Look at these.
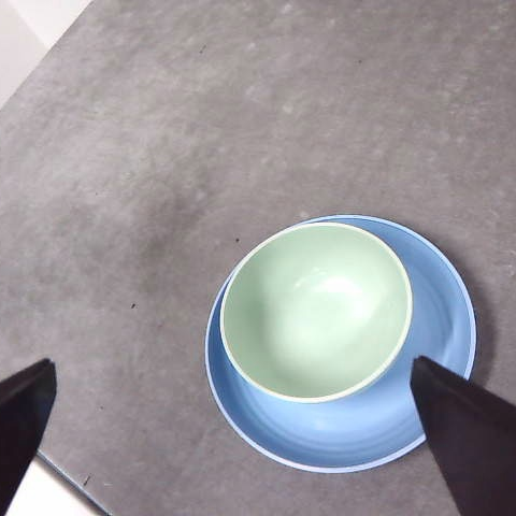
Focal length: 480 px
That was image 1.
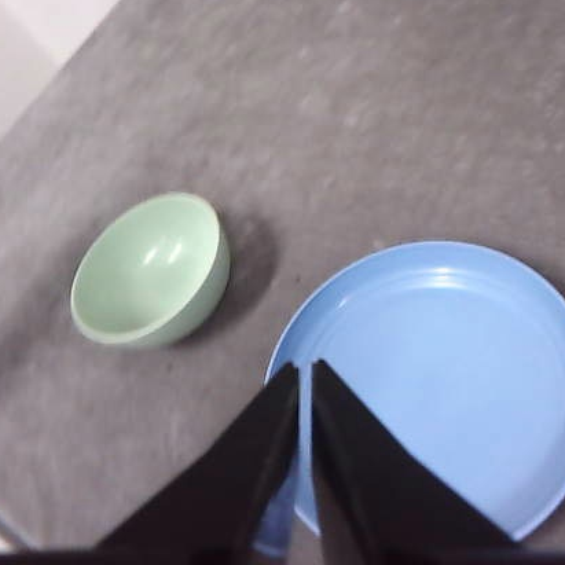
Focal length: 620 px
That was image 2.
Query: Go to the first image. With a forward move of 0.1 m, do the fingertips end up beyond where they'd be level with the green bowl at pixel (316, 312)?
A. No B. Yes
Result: A
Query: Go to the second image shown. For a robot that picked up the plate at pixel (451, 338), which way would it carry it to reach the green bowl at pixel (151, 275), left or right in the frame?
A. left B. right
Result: A
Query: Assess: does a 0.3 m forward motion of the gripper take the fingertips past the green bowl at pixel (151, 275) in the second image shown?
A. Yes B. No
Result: B
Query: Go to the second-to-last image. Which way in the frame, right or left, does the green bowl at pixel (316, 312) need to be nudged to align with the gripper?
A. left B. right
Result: A
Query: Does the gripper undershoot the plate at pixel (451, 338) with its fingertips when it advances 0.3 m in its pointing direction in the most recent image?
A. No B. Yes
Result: A
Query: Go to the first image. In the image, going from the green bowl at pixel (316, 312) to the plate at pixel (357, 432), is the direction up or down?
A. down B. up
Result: A
